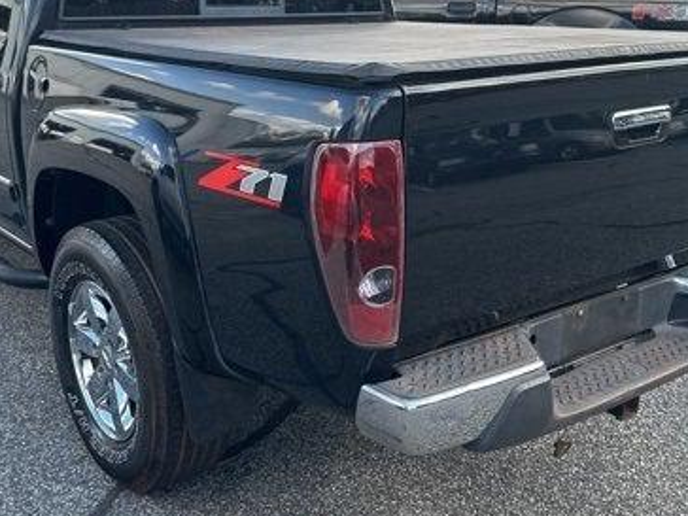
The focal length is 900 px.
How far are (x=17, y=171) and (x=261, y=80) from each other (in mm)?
1577

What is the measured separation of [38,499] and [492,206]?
1.78 m

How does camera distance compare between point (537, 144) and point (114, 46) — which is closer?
point (537, 144)

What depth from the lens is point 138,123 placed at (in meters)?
2.59

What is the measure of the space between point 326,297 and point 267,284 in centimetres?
20

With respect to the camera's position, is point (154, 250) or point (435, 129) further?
point (154, 250)

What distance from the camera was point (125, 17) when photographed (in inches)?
140

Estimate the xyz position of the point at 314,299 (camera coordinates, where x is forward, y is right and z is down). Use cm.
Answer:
(216, -7, 10)

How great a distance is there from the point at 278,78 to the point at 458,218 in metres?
0.56

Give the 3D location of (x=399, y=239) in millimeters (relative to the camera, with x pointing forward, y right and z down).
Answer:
(2102, 129, -44)

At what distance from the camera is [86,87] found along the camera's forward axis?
2869mm

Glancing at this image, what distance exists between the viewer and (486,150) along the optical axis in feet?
7.30

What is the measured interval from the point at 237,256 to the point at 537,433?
2.97 feet

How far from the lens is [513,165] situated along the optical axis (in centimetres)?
230

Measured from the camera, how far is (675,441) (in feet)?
11.0

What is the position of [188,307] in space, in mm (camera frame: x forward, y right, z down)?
(2494, -432, 135)

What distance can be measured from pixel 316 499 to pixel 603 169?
1393 millimetres

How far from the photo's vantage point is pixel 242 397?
269cm

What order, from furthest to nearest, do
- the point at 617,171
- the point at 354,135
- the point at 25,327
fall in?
the point at 25,327 → the point at 617,171 → the point at 354,135

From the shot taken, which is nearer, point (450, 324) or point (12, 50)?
point (450, 324)

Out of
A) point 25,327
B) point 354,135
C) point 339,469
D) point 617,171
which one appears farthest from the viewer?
point 25,327

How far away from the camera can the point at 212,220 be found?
7.72 feet

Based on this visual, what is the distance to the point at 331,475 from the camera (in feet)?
10.2
